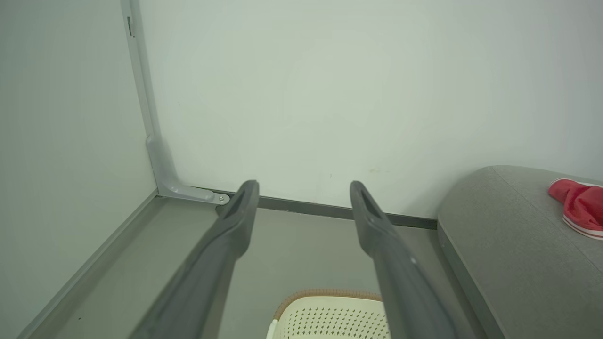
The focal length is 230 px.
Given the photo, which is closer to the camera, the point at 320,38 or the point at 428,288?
the point at 428,288

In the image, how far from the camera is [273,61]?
52.6 cm

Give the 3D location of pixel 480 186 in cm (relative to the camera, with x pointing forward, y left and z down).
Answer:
(58.7, -46.6, 1.6)

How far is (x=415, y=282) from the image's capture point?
0.223 ft

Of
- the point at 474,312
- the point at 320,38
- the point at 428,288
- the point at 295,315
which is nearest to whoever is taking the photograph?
the point at 428,288

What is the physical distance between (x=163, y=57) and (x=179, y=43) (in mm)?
56

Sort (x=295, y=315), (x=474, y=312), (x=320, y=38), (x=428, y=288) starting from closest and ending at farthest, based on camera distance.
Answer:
(x=428, y=288) → (x=295, y=315) → (x=320, y=38) → (x=474, y=312)

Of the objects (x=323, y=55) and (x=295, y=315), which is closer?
(x=295, y=315)

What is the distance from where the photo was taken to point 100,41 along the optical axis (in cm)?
40.1

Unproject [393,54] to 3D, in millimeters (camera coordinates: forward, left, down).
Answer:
(512, -207, -290)

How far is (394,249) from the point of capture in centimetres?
7.9

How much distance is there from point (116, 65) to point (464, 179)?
916mm

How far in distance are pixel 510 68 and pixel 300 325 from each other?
2.493 ft

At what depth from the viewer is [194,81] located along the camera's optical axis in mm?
551

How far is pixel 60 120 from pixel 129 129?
0.165 meters

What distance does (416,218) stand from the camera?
2.620 ft

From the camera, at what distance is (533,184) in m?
0.512

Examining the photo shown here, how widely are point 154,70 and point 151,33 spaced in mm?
82

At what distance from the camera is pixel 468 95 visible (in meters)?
0.558

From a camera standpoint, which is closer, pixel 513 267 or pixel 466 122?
pixel 513 267

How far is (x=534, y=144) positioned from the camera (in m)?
0.622

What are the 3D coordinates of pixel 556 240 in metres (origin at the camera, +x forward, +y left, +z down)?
(0.404, -0.479, 0.114)

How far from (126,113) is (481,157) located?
94.2 centimetres
